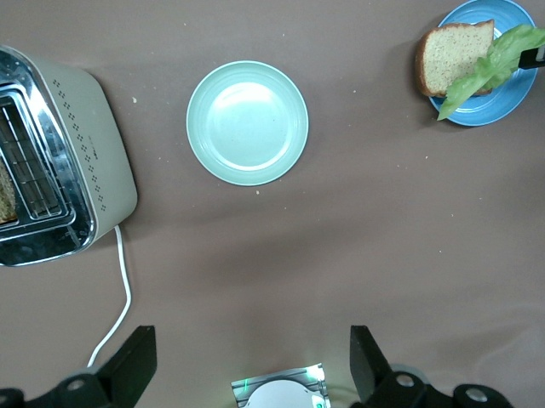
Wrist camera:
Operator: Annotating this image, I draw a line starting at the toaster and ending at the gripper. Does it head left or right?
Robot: Right.
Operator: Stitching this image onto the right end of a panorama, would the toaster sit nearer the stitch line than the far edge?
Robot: Yes.
